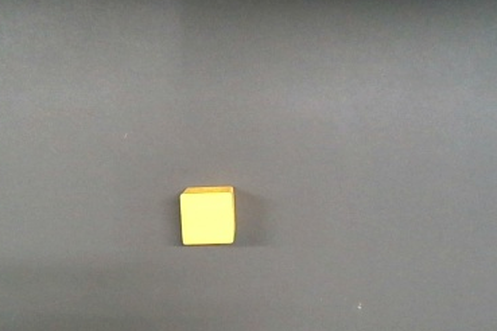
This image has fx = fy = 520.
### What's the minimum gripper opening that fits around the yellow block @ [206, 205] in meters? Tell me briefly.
Probably around 0.052 m.

